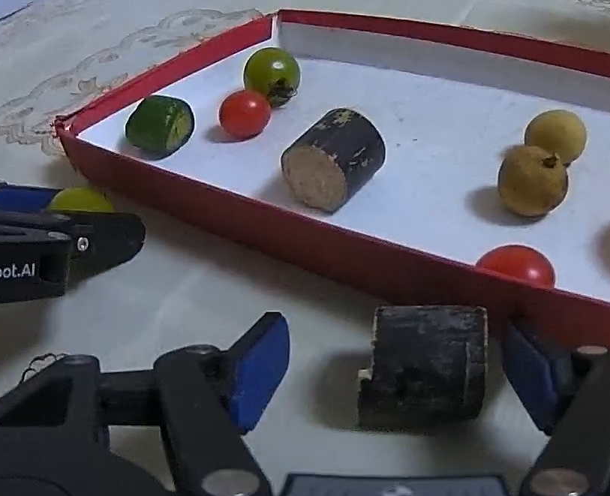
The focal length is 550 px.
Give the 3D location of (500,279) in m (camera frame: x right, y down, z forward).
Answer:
(0.054, 0.009, 0.151)

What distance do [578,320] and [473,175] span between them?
0.387 feet

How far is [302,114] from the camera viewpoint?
0.317m

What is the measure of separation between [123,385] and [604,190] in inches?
8.56

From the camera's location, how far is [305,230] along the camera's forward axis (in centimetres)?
19.1

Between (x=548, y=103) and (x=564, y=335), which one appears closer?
(x=564, y=335)

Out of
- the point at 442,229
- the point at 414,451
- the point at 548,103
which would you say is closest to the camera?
the point at 414,451

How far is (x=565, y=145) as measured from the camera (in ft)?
0.755

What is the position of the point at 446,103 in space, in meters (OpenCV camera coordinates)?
(0.080, -0.083, 0.306)

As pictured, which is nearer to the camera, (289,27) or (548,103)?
(548,103)

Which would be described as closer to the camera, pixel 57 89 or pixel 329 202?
pixel 329 202

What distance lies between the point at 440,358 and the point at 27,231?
0.416ft

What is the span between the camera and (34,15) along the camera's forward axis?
26.97 inches

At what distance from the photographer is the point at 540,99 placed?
29.7 cm

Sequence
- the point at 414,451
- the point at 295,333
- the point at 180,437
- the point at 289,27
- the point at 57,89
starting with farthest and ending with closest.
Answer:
the point at 57,89 → the point at 289,27 → the point at 295,333 → the point at 414,451 → the point at 180,437

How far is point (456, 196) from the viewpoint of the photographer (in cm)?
23.8

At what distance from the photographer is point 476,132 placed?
27.7 centimetres

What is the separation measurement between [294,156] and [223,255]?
0.165ft

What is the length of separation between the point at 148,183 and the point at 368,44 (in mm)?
189

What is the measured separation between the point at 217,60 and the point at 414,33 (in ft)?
0.428

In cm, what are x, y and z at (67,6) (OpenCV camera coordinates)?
(-34.9, -32.5, 68.8)

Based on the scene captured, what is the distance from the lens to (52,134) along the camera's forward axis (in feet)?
1.140

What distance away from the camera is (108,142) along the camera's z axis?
302 mm
